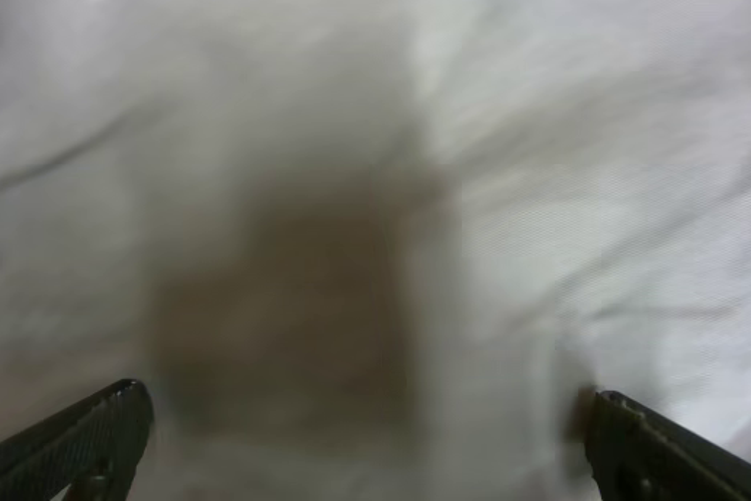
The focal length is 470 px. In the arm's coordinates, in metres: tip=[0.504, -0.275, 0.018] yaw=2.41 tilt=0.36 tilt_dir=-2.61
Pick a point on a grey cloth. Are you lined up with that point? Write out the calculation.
Grey cloth: pixel (376, 205)
Spot straight below the gripper: (362, 391)
Gap right in the image ≈ 0.003 m
Gap up in the image ≈ 0.040 m
Image right, in the arm's axes = (cos(yaw), sin(yaw)) = (cos(2.41), sin(2.41)) = (-0.744, 0.668)
Image up, in the arm's axes = (-sin(yaw), cos(yaw)) = (-0.668, -0.744)
Move = gap right * image right + gap up * image up = 0.003 * (-0.744, 0.668) + 0.040 * (-0.668, -0.744) = (-0.029, -0.028) m
Goal = tip + move = (0.504, -0.275) + (-0.029, -0.028) = (0.475, -0.303) m
Distance to move = sqrt((-0.029)^2 + (-0.028)^2) = 0.040 m
Lined up (within 0.02 m)? 0.040 >= 0.02, so no
